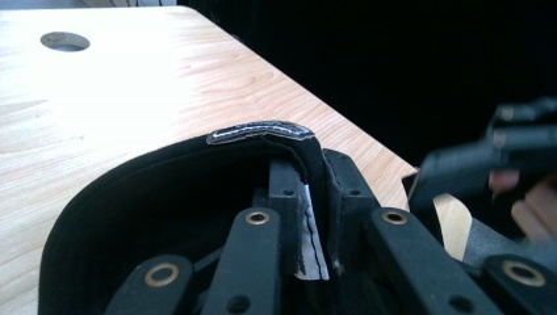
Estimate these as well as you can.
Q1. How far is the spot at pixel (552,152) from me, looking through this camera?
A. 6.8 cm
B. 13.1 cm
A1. B

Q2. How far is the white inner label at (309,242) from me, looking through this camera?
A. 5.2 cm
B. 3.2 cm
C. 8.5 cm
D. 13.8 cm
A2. C

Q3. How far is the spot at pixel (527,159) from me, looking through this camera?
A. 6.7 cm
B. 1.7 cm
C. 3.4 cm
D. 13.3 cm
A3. D

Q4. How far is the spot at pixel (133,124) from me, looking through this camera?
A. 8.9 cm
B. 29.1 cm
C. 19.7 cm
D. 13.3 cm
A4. B

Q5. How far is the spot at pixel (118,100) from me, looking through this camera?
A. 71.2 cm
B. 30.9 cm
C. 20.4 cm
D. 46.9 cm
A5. B

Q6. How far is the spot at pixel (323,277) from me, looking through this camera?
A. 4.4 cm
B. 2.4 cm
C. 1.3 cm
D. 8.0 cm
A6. D

